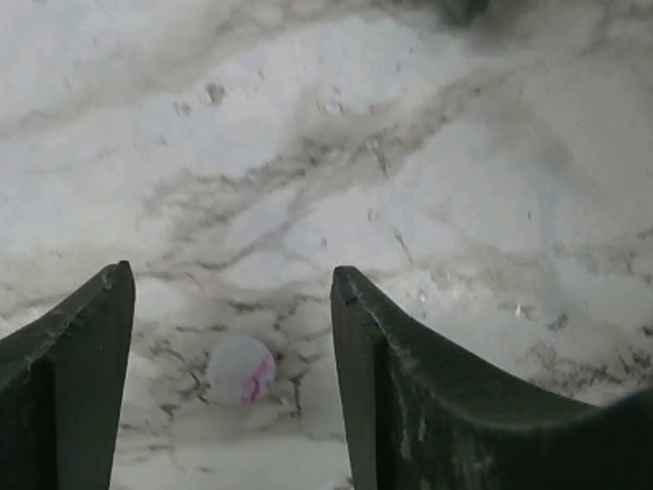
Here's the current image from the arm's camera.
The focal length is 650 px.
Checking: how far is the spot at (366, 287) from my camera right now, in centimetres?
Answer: 13.2 cm
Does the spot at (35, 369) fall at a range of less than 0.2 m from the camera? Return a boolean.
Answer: True
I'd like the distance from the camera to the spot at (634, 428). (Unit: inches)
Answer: 1.5 in
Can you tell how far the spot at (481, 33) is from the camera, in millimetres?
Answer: 231 mm
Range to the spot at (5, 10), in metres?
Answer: 0.216 m
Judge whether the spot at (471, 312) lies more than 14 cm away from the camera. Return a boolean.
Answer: True
